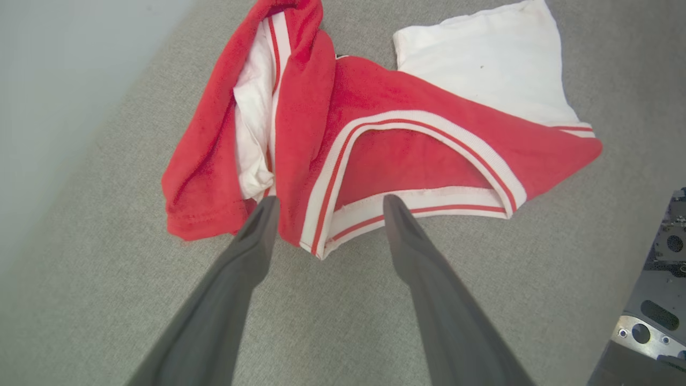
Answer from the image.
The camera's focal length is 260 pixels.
What's the depth to pixel (149,210)? Tell me briefly.
=> The depth is 23.3 cm.
Compute the norm of the vector from pixel (284,285) to the garment seen at (407,155). Tell me briefly.
=> The distance is about 13.4 cm.
Nearer to camera: pixel (121,298), or pixel (532,173)? Tell me briefly.
=> Going with pixel (532,173).
Not the pixel distance, the real one: how far is pixel (135,218) from pixel (121,298)? Tell me briefly.
=> 7.0 cm or so.
